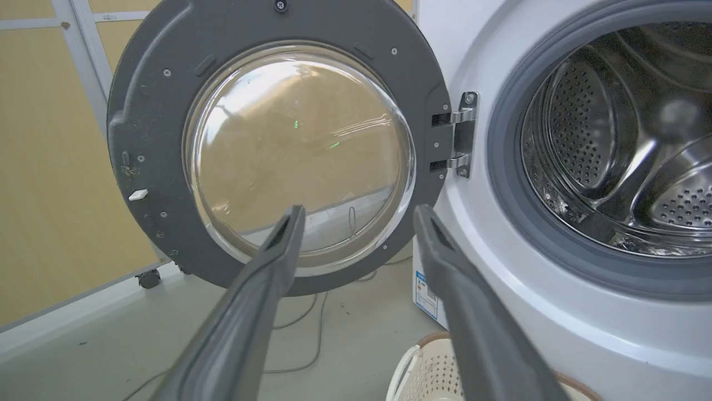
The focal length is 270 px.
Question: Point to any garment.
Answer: This photo doesn't show any garment.

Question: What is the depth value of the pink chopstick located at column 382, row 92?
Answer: I don't see any pink chopstick in this image.

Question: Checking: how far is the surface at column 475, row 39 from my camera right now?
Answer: 386 millimeters

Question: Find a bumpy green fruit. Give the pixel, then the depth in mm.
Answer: There isn't a bumpy green fruit in this view.

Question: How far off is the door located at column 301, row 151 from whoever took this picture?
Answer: 353 millimeters

